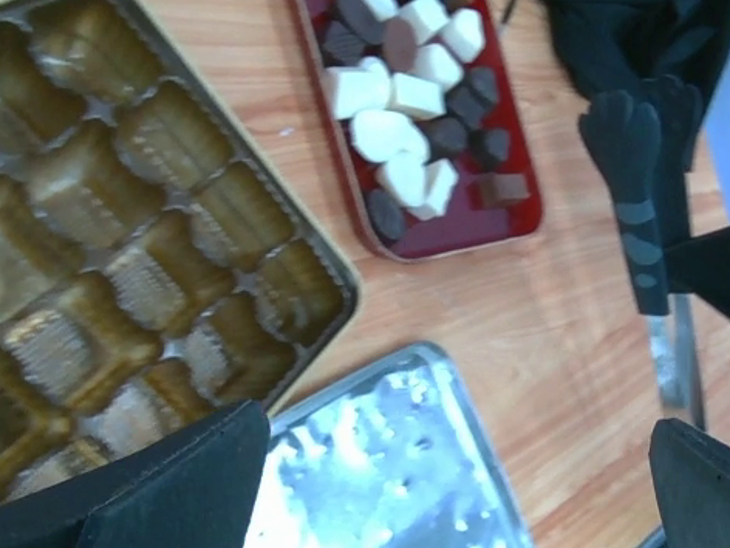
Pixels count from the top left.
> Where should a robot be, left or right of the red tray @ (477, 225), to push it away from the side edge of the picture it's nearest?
Right.
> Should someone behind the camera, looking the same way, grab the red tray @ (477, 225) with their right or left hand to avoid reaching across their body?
Right.
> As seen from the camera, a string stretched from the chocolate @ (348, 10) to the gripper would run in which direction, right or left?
Right.
